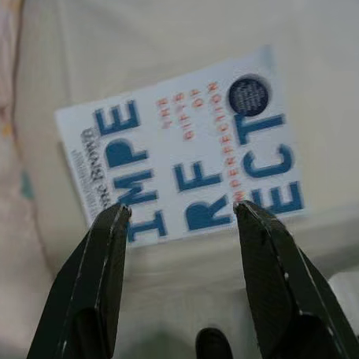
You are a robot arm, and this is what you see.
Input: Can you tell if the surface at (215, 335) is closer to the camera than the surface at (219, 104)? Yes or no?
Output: no
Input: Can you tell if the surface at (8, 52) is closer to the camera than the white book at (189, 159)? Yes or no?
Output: no
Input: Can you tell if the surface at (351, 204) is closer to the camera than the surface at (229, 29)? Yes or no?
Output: yes
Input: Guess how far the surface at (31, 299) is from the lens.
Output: 275 millimetres
